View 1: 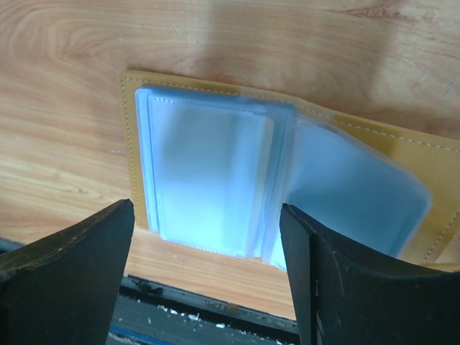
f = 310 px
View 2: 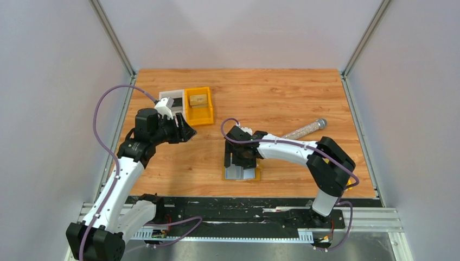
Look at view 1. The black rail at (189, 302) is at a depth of 25.8 centimetres.
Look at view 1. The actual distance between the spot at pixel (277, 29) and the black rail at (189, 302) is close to 22.1 centimetres.
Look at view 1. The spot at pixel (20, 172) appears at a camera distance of 20.9 centimetres.
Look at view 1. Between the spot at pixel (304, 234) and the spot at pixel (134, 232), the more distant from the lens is the spot at pixel (134, 232).
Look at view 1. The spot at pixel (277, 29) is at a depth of 12.1 centimetres.
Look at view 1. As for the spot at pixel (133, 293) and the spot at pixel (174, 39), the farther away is the spot at pixel (133, 293).
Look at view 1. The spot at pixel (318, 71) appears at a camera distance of 12.6 centimetres.
